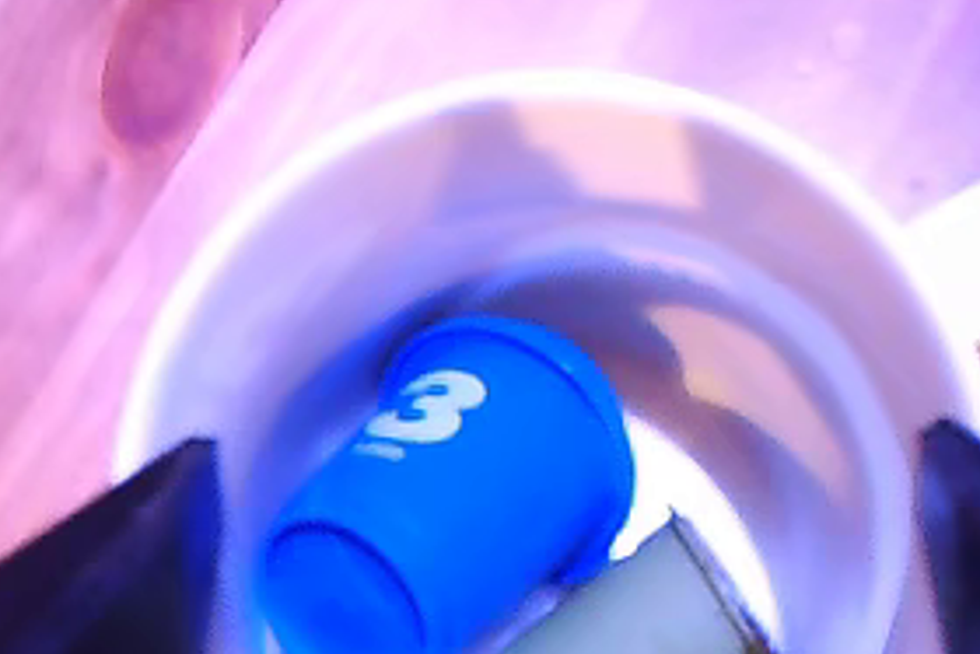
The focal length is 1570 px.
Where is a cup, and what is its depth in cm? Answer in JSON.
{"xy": [477, 491], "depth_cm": 16.5}
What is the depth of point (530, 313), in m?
0.197
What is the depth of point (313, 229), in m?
0.163
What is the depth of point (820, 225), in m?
0.161
